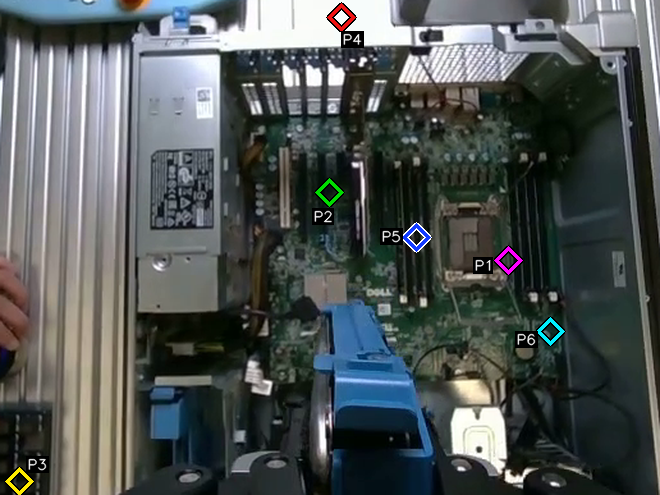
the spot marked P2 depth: 0.547 metres
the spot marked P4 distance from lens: 0.580 metres
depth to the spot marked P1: 0.547 metres
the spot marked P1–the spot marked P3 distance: 0.556 metres
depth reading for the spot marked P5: 0.542 metres
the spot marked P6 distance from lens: 0.544 metres
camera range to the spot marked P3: 0.504 metres
